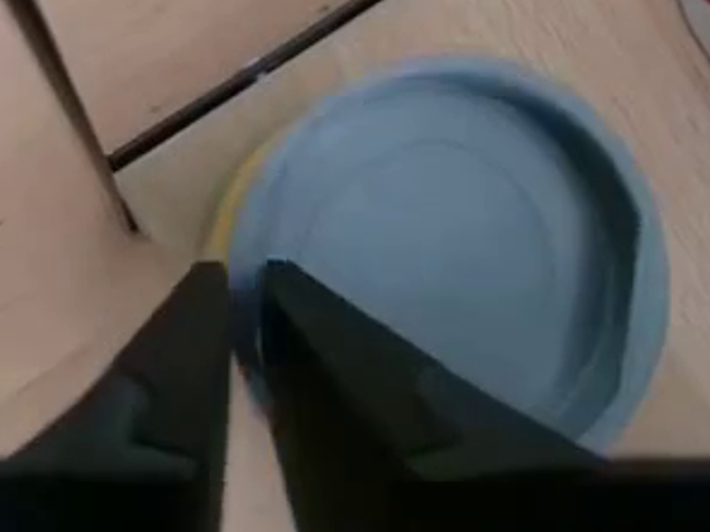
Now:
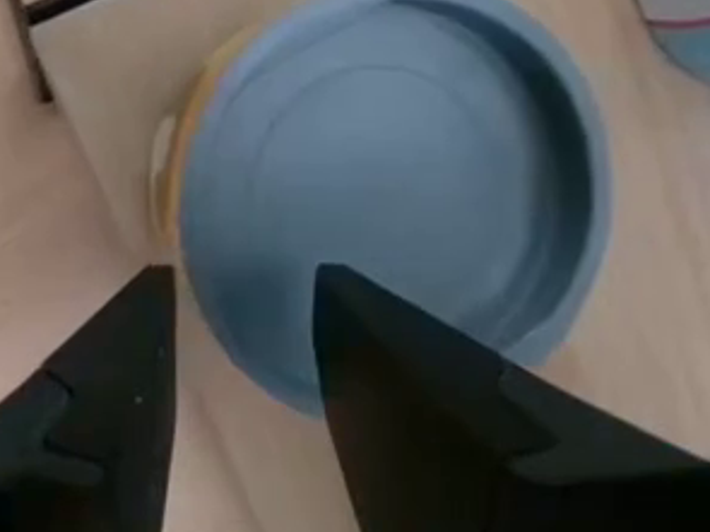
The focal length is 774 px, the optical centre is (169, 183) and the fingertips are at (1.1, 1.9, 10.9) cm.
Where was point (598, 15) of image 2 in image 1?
[664, 65]
